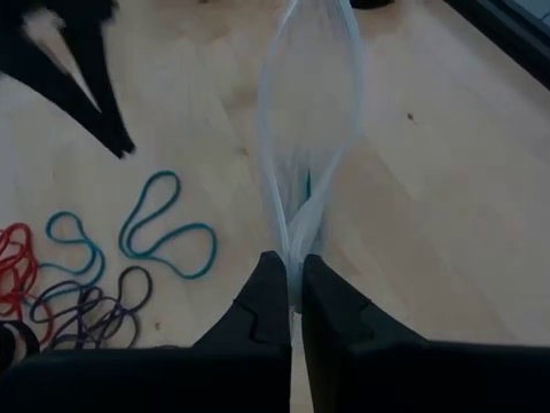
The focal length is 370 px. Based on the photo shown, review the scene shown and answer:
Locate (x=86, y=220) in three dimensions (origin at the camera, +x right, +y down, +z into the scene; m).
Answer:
(-0.162, 0.012, 0.310)

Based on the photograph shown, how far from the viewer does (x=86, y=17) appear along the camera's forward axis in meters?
0.16

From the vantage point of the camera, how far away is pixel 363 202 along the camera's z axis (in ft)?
0.88

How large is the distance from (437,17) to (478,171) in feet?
0.49

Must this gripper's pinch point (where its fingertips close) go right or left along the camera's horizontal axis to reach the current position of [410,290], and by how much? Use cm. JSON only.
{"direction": "right", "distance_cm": 8.1}

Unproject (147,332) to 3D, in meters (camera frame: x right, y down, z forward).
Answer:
(-0.091, 0.089, 0.259)

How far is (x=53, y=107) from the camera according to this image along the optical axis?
379 millimetres

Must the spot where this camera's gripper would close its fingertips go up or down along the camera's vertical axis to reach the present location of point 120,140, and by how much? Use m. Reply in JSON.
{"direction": "up", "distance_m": 0.054}

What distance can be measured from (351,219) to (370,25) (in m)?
0.19

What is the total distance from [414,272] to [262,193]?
0.393ft

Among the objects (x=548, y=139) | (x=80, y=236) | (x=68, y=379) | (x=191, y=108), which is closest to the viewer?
(x=68, y=379)

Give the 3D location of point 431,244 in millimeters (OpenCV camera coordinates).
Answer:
(101, 25, 247)

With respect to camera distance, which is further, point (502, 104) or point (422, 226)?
point (502, 104)

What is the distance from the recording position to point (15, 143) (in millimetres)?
368

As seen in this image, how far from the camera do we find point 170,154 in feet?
1.05

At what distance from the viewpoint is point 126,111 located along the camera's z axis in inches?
13.92

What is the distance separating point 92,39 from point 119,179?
0.17m

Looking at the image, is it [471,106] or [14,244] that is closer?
[471,106]

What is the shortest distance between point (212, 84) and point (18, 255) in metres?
0.23

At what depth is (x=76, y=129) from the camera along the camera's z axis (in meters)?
0.36

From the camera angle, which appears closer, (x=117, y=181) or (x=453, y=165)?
(x=453, y=165)

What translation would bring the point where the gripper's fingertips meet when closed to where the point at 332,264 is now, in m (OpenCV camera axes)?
(0.035, 0.020, 0.145)

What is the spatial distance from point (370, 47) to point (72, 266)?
31.1 centimetres

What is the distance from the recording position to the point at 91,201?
1.041 ft

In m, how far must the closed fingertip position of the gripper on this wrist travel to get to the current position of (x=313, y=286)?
0.03

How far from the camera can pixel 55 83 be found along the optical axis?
0.547 ft

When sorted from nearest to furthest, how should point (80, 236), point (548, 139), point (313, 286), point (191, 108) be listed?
1. point (313, 286)
2. point (548, 139)
3. point (80, 236)
4. point (191, 108)
